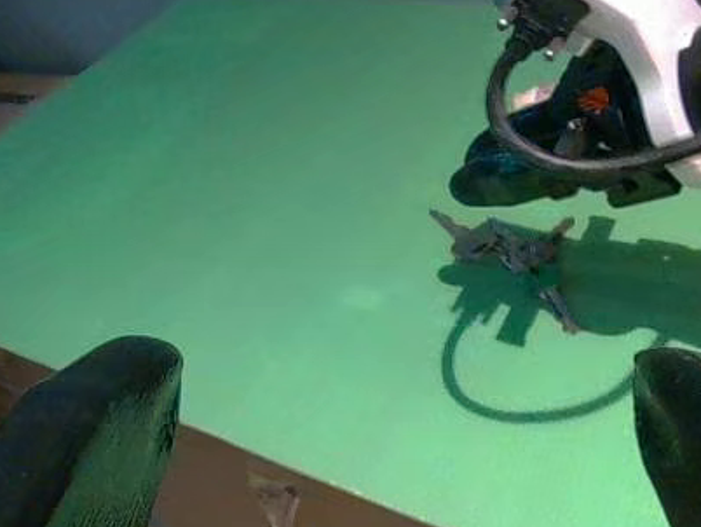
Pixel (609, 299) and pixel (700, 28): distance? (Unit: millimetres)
approximately 148 mm

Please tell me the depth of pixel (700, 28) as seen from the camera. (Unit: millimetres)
approximately 243 mm

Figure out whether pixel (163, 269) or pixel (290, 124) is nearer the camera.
pixel (163, 269)

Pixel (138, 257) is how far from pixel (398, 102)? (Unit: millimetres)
approximately 217 mm

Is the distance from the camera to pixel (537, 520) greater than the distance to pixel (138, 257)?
no

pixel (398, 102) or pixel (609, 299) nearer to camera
pixel (609, 299)

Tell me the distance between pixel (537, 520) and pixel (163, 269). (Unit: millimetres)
approximately 266 mm

